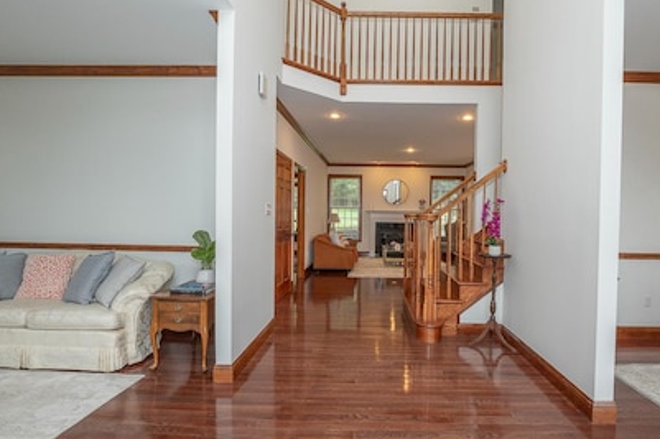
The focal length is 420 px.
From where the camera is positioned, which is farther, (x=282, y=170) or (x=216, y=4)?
(x=282, y=170)

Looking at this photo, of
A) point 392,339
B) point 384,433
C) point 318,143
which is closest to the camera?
point 384,433

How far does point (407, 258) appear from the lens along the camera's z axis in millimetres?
5344

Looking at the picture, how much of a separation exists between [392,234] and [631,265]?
7456 millimetres

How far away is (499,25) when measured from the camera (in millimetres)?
6278

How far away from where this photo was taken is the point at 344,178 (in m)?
11.5

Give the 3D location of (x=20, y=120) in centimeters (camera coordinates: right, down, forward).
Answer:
(-330, -106, 481)

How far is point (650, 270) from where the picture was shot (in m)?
4.16

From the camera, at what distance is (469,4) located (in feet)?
22.2

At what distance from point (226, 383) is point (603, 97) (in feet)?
10.3

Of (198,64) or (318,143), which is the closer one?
(198,64)

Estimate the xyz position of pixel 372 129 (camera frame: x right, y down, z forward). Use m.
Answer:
(0.73, -1.49, 6.85)

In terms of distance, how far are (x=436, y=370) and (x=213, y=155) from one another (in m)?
3.13

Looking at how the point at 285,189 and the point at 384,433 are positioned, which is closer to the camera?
the point at 384,433

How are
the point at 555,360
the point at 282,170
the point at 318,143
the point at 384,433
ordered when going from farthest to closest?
the point at 318,143, the point at 282,170, the point at 555,360, the point at 384,433

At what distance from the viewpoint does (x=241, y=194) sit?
3.39m

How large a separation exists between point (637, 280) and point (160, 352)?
15.8 feet

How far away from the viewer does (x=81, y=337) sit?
11.2 feet

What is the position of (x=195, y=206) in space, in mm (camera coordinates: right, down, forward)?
(-1431, -138, 4644)

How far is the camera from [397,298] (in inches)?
243

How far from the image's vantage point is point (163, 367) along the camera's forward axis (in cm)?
351

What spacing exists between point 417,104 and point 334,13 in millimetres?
1577

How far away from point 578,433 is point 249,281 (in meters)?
2.63
